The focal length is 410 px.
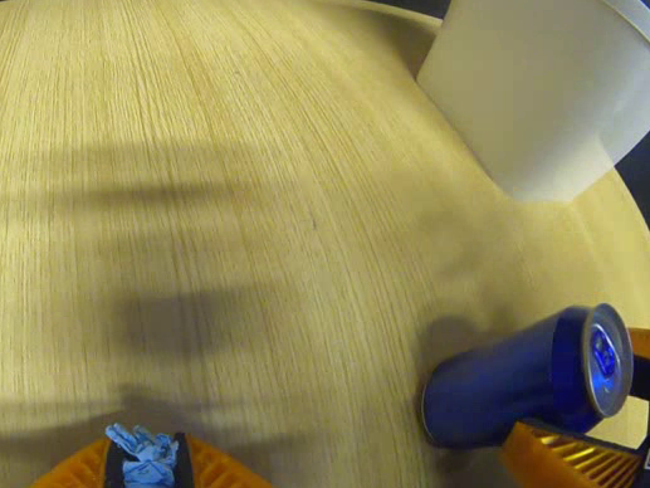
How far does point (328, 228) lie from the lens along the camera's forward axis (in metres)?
0.241

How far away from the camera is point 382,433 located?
0.190m

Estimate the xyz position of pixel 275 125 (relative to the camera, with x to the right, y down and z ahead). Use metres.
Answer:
(-0.029, -0.095, 0.276)

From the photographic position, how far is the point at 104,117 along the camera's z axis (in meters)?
0.226

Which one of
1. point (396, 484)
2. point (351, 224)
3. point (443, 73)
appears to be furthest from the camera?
point (443, 73)

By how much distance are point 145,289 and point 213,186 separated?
8.2 centimetres

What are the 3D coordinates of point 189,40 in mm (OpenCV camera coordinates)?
(-101, -211, 309)

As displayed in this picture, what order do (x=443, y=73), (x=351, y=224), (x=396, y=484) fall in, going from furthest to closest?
1. (x=443, y=73)
2. (x=351, y=224)
3. (x=396, y=484)

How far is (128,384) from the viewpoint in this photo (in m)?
0.151

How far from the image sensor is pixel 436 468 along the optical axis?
0.636 feet

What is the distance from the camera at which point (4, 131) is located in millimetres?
192

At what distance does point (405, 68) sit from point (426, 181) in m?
0.192

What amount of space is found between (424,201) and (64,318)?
0.807 feet

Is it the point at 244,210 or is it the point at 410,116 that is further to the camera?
the point at 410,116

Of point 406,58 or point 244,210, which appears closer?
point 244,210

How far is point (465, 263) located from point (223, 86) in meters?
0.227

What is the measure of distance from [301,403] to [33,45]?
378mm

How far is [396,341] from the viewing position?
0.219 meters

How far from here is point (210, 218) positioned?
0.212 metres

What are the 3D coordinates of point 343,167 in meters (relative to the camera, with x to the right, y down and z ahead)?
(0.016, -0.058, 0.277)

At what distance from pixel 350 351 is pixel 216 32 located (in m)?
0.334

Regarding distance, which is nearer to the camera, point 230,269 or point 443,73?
point 230,269

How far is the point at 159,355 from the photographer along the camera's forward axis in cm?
16.3
